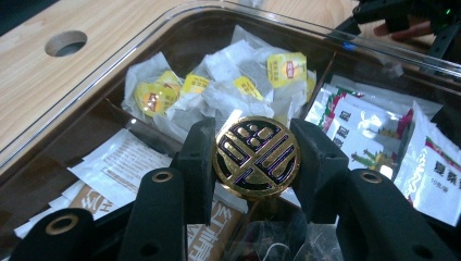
If a point cloud filter discards everything beyond a cutoff distance, which of the yellow tag @ (287, 67) or the round gold medallion could survive while the other is cut? Format: JSON
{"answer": "the round gold medallion"}
A laser rangefinder at the camera fires one pulse that strikes both the yellow tag @ (287, 67) and the round gold medallion. Does the reflection off the yellow tag @ (287, 67) come back later? Format: JSON
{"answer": "yes"}
